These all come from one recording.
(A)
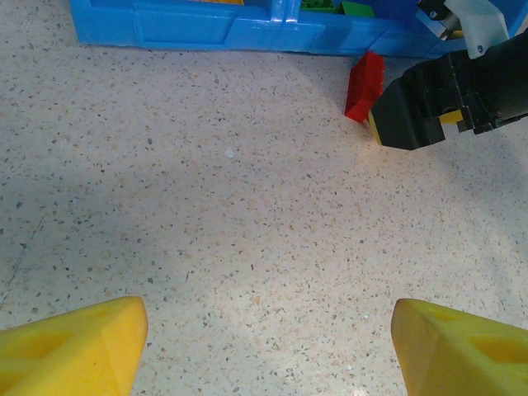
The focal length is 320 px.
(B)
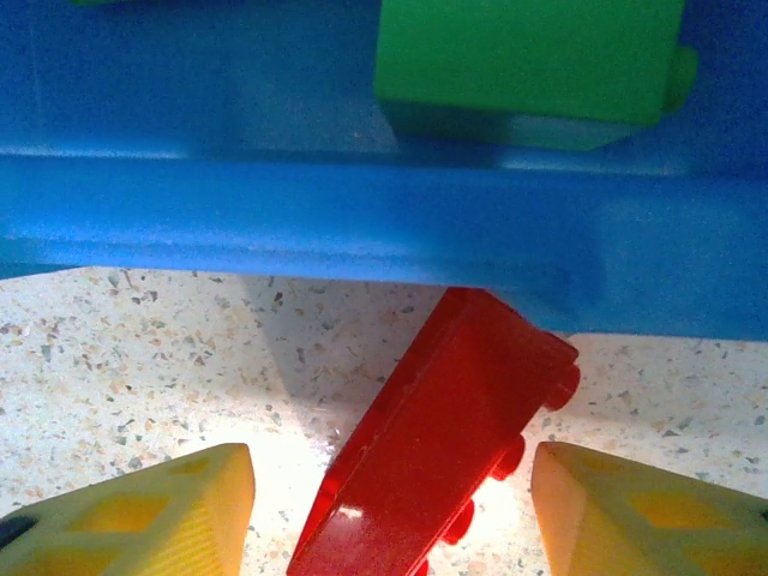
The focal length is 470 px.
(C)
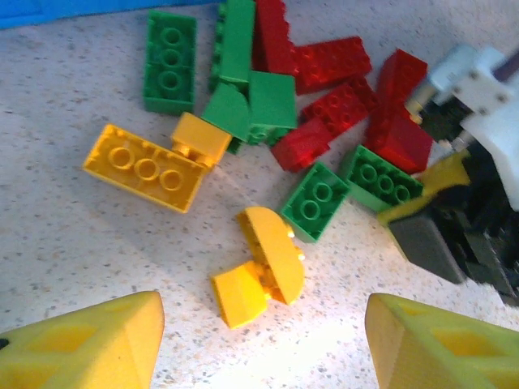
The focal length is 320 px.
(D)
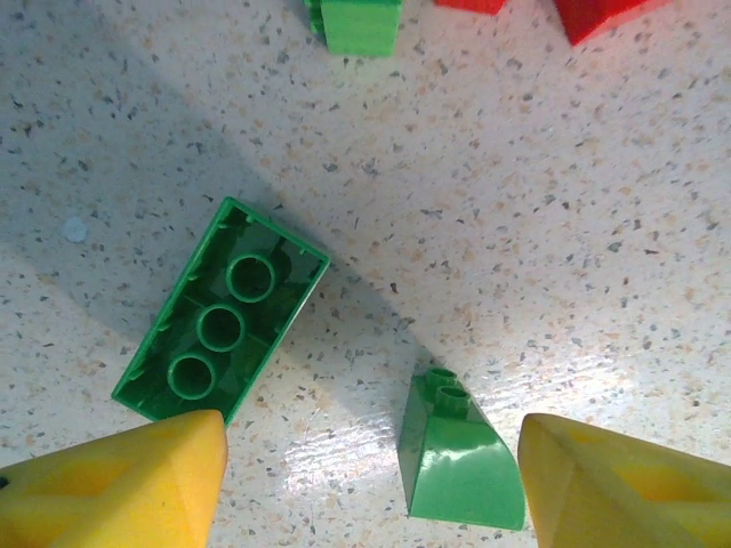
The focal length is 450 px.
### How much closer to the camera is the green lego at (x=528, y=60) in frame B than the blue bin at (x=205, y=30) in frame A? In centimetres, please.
18.8 cm

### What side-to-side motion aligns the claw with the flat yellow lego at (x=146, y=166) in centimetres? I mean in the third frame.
7.2 cm left

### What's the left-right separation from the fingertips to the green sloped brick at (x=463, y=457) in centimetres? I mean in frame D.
2.4 cm right

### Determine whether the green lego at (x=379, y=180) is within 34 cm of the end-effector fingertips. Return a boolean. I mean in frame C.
true

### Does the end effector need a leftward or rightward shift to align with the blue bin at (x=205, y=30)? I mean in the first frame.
left

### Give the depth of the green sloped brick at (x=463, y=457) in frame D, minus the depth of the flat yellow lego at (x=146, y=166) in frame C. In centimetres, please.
-7.7 cm

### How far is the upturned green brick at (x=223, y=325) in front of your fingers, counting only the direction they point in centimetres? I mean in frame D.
roughly 4.0 cm

